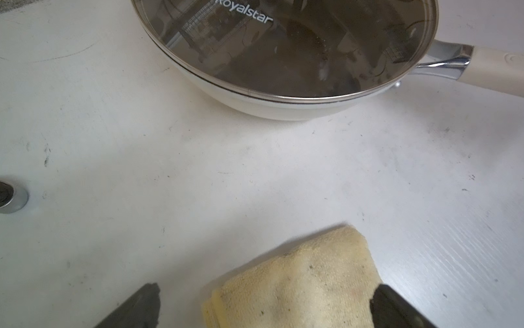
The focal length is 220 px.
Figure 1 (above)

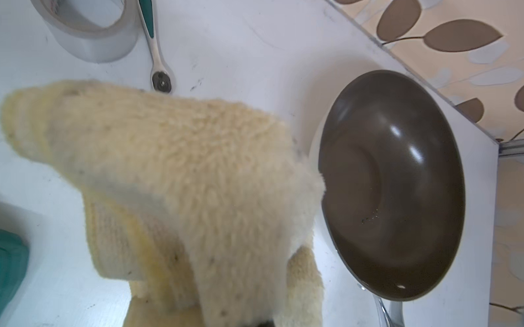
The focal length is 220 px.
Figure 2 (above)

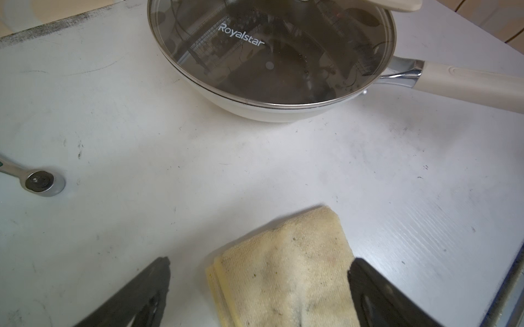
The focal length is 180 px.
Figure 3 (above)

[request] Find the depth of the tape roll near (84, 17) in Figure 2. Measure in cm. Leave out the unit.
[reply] 24.9
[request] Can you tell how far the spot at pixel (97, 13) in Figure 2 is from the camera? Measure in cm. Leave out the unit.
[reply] 25.5
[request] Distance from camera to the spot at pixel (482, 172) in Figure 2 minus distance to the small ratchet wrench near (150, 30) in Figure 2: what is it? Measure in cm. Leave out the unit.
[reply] 34.0
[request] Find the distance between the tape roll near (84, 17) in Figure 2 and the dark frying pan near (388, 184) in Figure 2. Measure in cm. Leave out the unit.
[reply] 52.6
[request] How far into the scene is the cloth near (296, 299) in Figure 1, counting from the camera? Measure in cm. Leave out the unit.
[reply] 17.3
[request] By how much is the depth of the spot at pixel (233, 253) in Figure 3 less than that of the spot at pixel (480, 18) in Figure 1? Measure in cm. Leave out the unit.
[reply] 18.0
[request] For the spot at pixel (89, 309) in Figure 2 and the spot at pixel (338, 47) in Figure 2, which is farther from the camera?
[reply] spot at pixel (338, 47) in Figure 2
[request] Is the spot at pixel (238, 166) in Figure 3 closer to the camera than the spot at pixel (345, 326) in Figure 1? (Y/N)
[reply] N
